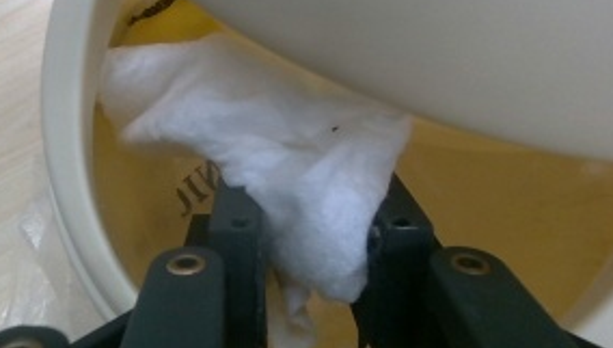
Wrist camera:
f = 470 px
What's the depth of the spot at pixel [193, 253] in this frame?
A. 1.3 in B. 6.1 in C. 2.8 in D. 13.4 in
C
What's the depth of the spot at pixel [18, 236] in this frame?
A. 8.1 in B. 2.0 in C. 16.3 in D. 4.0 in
A
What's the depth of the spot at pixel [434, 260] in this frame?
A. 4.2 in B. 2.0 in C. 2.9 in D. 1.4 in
C
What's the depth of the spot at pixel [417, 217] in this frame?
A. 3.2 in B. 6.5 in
A
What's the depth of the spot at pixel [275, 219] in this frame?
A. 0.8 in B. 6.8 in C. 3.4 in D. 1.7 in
C
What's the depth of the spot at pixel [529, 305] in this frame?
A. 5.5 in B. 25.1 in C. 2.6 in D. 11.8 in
C
